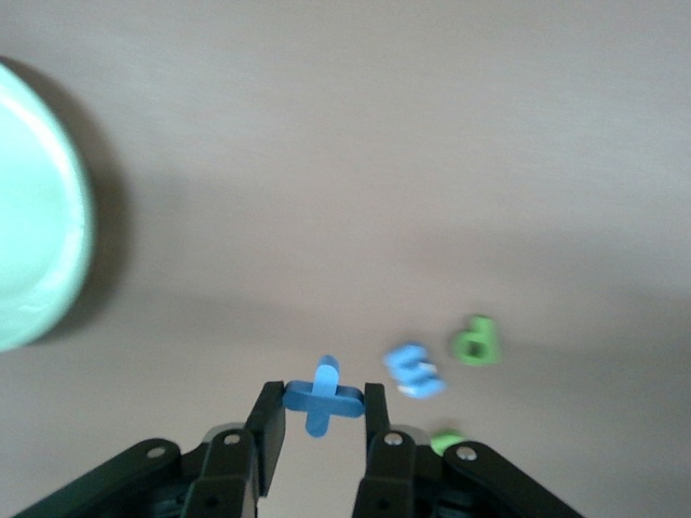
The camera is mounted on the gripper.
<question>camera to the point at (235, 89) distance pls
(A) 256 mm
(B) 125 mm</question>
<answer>(A)</answer>
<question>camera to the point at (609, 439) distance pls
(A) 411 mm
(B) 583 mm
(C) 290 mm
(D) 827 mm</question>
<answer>(C)</answer>
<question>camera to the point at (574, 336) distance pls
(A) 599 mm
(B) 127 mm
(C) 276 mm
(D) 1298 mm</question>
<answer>(C)</answer>
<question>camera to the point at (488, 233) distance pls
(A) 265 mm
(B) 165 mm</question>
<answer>(A)</answer>
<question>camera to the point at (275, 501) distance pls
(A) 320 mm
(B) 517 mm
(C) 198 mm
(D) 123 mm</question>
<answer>(A)</answer>
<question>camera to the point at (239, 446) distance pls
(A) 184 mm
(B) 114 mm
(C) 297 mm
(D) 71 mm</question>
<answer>(B)</answer>
